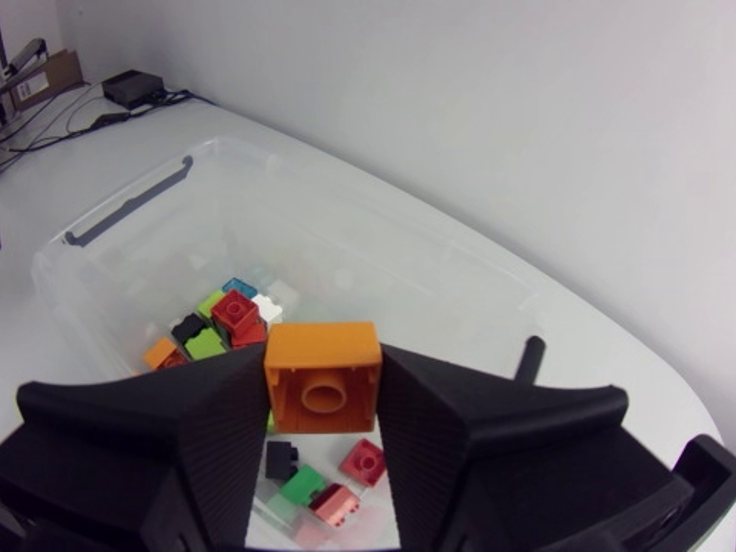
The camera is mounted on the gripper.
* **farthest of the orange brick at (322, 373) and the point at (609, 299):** point at (609, 299)
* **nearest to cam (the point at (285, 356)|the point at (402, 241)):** point at (285, 356)
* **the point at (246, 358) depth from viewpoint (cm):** 8.1
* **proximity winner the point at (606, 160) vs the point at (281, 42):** point at (606, 160)
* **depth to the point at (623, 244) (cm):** 36.6
